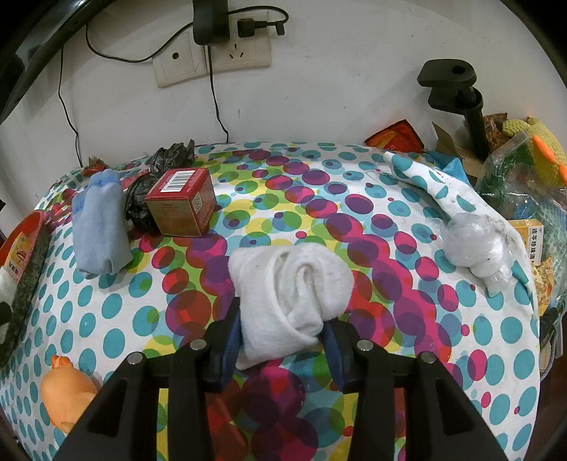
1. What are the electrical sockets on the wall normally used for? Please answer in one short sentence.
They are normally used to supply mains power to devices that are plugged into them.
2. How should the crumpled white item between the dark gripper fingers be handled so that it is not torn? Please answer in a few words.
Gently, with a light grip.
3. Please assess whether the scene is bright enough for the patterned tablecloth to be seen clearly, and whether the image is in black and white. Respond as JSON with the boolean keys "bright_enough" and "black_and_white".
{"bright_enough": true, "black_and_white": false}
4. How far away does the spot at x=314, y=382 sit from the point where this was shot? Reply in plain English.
The range from the camera to the spot at x=314, y=382 is 9.7 centimetres.
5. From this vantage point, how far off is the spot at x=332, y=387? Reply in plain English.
Measured from the camera, the spot at x=332, y=387 is 9.4 centimetres away.
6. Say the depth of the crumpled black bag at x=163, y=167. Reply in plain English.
The crumpled black bag at x=163, y=167 is at a depth of 18.5 centimetres.
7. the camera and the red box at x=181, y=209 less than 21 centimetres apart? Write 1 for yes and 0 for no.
1
